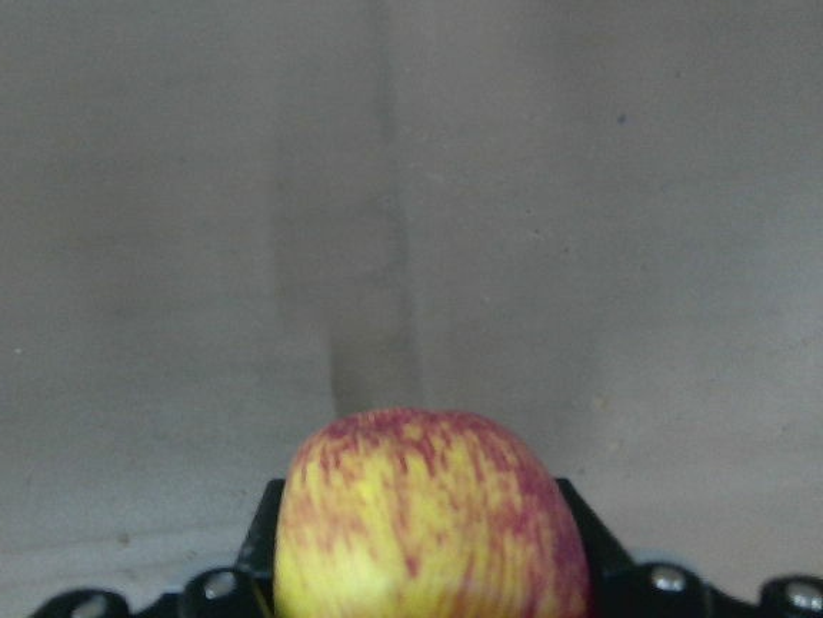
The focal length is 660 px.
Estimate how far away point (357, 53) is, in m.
0.193
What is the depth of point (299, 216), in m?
0.198
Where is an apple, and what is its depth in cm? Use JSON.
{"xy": [420, 514], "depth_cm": 10.7}
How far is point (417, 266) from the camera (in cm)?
20.1
